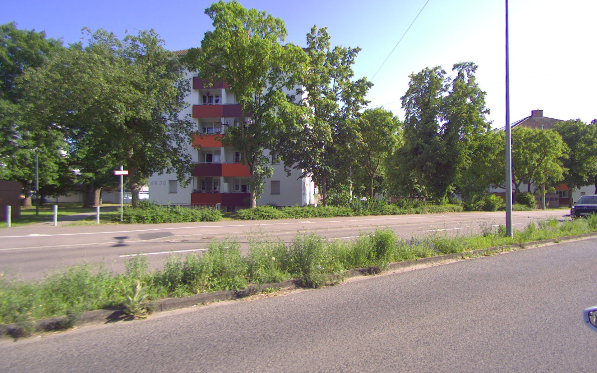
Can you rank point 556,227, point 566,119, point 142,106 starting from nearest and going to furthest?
point 556,227 < point 142,106 < point 566,119

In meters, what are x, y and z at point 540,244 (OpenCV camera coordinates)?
(7.07, 1.59, 9.04)

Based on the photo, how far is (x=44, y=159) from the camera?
1528 inches

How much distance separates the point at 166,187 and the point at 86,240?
20.3 meters

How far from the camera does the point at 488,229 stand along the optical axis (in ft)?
29.7

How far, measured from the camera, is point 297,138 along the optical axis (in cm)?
2002

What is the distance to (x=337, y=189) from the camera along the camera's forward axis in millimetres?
24260

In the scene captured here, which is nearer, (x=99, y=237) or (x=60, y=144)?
(x=99, y=237)

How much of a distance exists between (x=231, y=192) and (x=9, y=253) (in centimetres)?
2061

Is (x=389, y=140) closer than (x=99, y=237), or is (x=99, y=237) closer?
(x=99, y=237)

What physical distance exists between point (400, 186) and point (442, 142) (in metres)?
20.4

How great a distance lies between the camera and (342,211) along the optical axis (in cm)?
2227

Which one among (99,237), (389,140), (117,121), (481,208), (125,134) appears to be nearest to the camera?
(99,237)

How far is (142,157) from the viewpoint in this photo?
1809 centimetres

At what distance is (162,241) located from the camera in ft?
33.2

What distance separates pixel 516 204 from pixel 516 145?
264 inches

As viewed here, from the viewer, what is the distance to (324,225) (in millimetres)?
15085

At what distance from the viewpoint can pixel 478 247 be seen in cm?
780

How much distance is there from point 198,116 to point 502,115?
26.1m

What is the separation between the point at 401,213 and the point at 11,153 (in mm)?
48049

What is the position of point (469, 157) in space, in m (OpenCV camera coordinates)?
(15.87, -2.86, 28.71)

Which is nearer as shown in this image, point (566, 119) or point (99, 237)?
point (99, 237)

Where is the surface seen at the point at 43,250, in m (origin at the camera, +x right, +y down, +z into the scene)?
(-6.95, 1.61, 8.29)
